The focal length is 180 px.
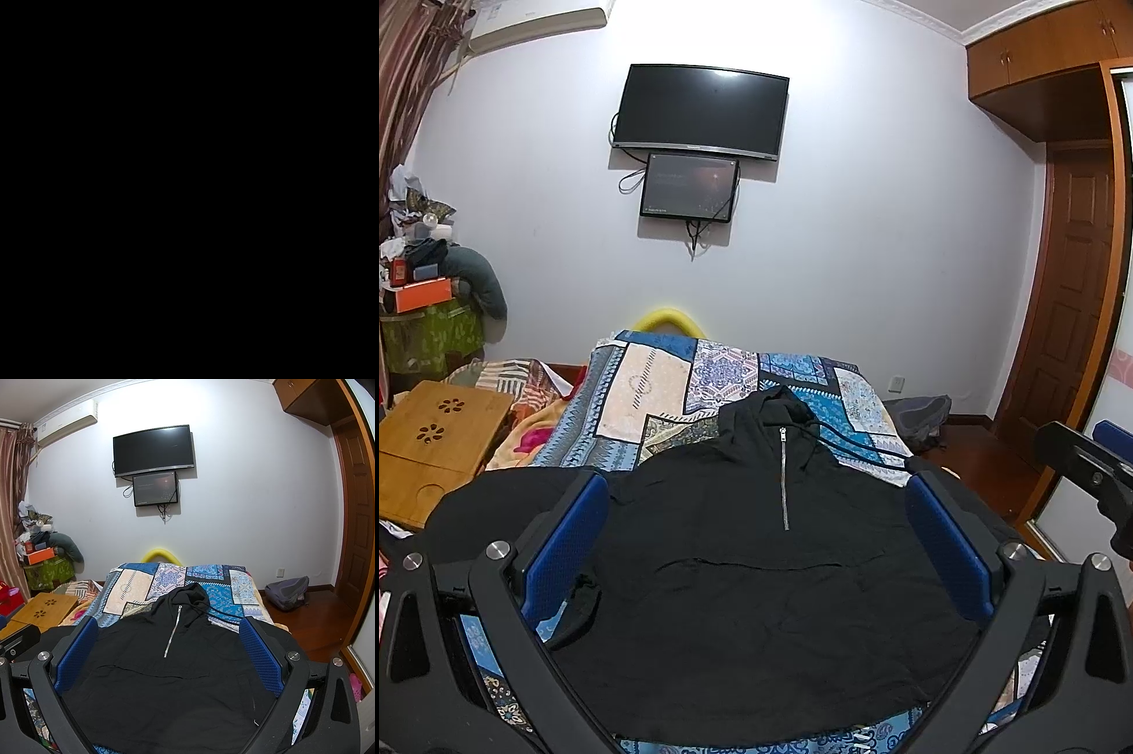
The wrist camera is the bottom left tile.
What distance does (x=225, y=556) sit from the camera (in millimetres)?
1680

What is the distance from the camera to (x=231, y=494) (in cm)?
148.6

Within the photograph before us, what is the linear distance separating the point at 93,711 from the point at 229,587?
0.76 m

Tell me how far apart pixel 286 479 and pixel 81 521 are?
213.1 centimetres

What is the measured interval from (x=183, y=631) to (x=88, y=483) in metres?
1.71

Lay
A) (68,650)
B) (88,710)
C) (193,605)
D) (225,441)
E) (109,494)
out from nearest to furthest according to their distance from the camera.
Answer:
(68,650) < (88,710) < (193,605) < (225,441) < (109,494)

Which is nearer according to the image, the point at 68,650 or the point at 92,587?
the point at 68,650

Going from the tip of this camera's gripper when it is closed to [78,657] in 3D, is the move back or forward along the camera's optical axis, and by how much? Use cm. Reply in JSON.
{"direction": "back", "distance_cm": 5.5}

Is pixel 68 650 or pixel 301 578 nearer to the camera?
pixel 68 650

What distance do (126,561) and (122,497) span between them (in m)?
0.64

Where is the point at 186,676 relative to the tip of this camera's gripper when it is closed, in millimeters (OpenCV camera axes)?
(17, 211, 222)

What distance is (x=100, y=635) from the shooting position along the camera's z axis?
1.607 feet

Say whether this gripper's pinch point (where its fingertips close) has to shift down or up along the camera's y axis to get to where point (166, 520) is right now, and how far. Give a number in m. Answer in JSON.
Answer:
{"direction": "up", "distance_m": 0.463}

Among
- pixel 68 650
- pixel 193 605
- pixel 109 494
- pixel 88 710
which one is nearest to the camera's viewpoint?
pixel 68 650

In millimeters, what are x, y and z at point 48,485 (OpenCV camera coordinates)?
(-1565, -970, 1434)

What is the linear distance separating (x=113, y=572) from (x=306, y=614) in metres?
1.68

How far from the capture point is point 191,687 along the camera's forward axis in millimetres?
318

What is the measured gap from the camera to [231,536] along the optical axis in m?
1.61

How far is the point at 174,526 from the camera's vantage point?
1.60 meters

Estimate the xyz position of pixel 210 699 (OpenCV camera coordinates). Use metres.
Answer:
(0.055, 0.263, 0.280)

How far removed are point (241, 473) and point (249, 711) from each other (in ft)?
5.46

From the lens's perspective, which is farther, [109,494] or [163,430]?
[109,494]

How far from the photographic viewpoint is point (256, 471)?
140.1 cm

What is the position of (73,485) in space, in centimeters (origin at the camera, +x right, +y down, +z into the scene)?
(-116.6, -87.6, 145.4)

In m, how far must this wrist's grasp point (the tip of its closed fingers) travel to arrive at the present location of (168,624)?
0.43

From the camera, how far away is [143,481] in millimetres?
1400

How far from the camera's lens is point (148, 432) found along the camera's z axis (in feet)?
4.10
